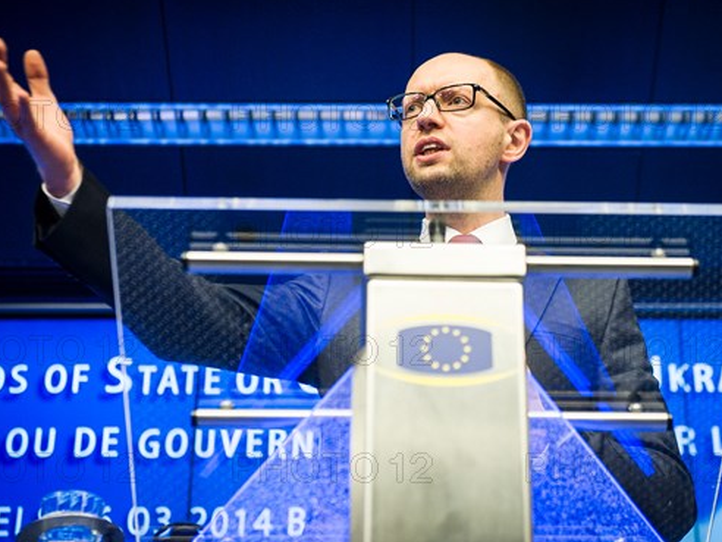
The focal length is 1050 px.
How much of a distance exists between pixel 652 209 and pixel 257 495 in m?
0.40

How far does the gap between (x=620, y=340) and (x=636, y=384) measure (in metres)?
0.06

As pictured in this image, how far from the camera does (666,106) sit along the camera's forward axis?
315 centimetres

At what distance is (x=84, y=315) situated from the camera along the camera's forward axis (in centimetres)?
342

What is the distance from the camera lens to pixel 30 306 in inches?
136

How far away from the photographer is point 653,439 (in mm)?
922

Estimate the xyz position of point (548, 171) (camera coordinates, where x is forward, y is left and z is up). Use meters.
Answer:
(3.33, -0.60, 0.32)

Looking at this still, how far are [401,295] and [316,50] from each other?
2337mm

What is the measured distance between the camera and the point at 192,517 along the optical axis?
929mm

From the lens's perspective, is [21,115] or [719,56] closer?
[21,115]

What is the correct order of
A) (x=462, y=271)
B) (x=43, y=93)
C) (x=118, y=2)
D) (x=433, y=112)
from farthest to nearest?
(x=118, y=2) > (x=433, y=112) > (x=43, y=93) > (x=462, y=271)

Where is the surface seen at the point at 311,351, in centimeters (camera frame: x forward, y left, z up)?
(94, 4, -7)

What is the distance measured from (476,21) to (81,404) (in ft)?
5.27

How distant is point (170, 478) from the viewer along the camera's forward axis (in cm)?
90

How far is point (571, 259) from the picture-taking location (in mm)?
884

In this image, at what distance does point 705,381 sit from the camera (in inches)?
36.4

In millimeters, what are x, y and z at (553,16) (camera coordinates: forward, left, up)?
(3038, -559, 736)

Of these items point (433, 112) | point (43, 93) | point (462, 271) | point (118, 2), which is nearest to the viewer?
point (462, 271)

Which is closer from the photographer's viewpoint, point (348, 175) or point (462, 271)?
point (462, 271)

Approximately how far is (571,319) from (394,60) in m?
2.25

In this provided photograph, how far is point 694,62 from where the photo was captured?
3.10 m

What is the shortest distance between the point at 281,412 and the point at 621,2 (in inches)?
96.0

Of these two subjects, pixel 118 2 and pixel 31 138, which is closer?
pixel 31 138
